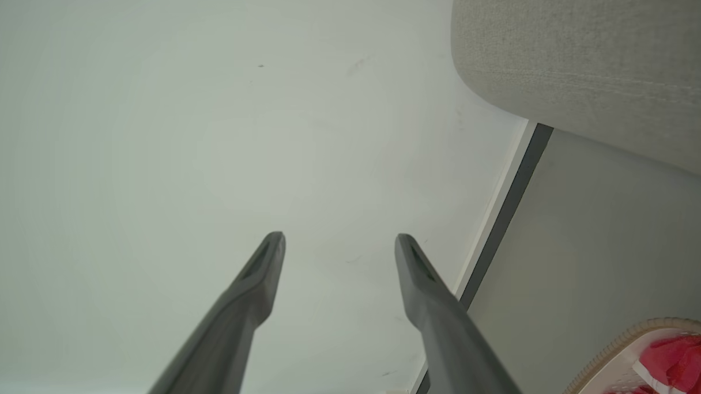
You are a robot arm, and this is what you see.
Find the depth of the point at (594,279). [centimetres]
About 47.0 centimetres.

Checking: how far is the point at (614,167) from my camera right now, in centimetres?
About 46.8 centimetres.

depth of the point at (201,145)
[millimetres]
About 542 millimetres.

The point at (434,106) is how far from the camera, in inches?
About 21.9 inches.

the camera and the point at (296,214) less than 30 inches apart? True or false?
True.

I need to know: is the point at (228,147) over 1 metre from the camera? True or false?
False.

